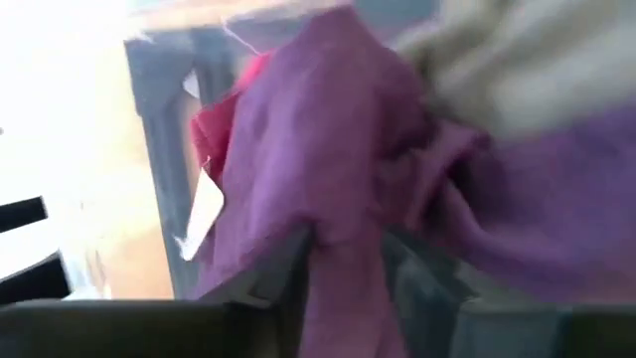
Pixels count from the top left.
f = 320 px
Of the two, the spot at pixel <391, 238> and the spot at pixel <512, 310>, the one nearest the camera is the spot at pixel <512, 310>.
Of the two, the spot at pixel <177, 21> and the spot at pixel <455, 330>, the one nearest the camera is the spot at pixel <455, 330>.
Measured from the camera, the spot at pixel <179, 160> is 0.279 metres away.
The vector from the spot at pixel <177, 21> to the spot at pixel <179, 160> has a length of 0.113 metres.
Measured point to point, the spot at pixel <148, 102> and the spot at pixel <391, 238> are 0.263 metres apart.
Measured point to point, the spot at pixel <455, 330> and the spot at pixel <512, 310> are 0.017 metres apart.
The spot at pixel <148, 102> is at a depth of 0.277 metres.
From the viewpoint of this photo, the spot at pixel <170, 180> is 0.285 metres away.
